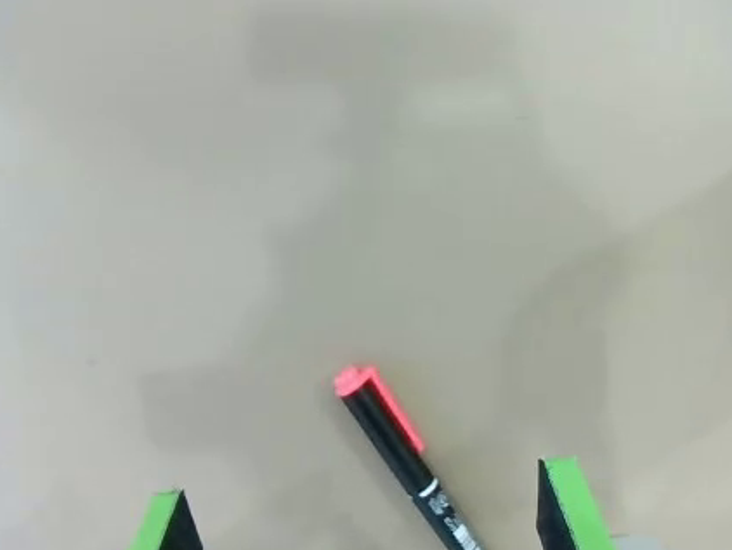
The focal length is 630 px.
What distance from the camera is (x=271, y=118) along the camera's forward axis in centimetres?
19.2

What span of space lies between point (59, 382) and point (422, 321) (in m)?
0.134

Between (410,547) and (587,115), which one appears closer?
(587,115)

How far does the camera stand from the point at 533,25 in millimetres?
183

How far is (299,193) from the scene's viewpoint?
0.642ft

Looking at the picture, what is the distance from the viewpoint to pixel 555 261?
0.641 feet

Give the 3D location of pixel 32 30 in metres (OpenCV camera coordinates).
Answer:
(-0.117, -0.088, 0.189)

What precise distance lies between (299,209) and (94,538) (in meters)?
0.157

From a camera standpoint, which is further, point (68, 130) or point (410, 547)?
point (410, 547)

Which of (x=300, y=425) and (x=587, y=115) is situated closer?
(x=587, y=115)

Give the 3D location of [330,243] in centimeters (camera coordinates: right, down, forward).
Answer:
(-1.1, -1.0, 19.8)

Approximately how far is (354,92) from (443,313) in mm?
75

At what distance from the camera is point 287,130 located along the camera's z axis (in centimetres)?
19.3

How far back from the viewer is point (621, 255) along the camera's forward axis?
194 millimetres

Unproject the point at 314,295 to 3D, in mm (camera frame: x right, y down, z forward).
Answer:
(-16, 7, 201)

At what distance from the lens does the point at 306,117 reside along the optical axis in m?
0.192

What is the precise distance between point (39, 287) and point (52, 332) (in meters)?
0.017

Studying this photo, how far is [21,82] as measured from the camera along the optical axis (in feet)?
0.633

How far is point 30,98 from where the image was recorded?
0.194 metres

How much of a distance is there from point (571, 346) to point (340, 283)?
7.9cm

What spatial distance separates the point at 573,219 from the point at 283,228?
92mm
